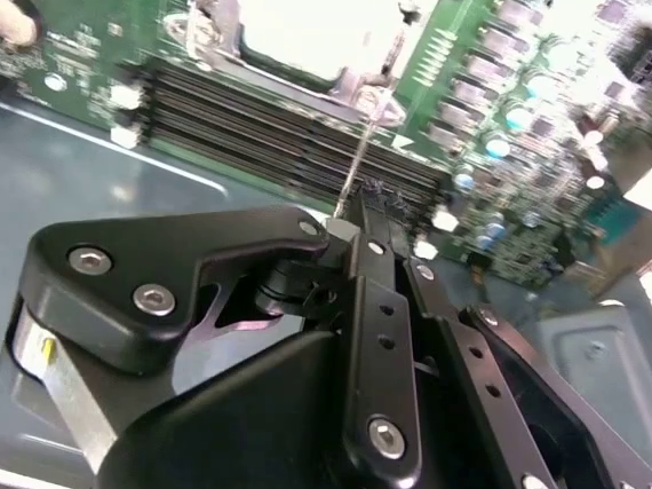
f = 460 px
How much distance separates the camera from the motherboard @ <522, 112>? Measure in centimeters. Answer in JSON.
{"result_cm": 17}
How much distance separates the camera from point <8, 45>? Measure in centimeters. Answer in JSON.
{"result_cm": 20}
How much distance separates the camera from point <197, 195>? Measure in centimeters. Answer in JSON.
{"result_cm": 22}
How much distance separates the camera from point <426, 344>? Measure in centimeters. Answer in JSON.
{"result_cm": 10}
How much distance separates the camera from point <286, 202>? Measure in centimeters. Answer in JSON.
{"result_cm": 23}
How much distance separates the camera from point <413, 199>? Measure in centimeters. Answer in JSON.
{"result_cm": 21}
